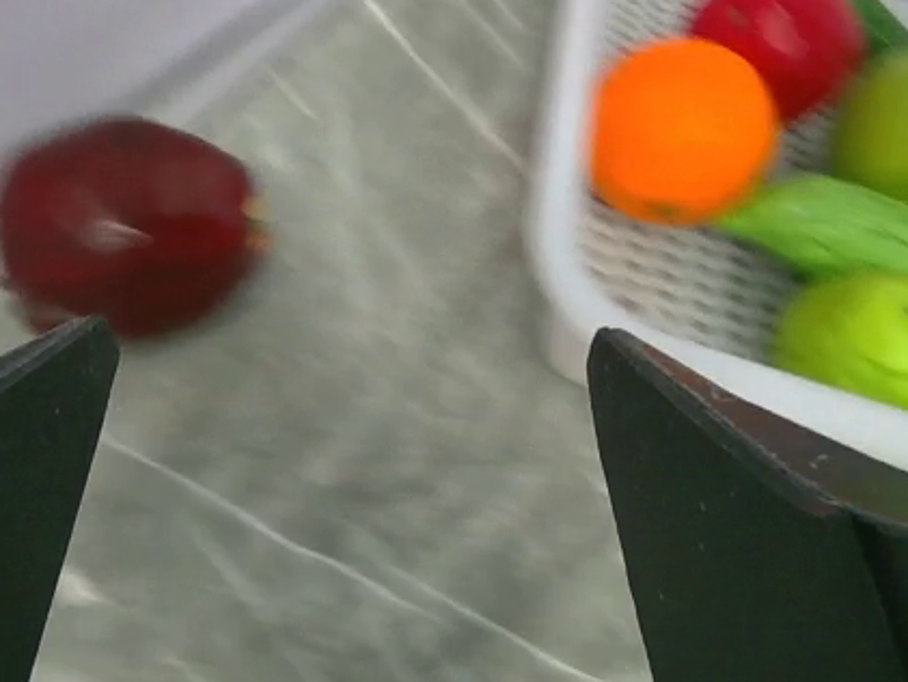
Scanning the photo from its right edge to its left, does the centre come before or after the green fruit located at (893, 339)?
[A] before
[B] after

B

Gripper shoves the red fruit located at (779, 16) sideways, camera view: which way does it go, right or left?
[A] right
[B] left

A

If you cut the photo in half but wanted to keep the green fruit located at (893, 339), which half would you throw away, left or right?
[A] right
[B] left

B

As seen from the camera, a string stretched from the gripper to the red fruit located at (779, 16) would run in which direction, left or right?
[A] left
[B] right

B

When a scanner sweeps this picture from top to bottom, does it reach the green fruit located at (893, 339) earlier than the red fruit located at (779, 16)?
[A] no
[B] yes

A

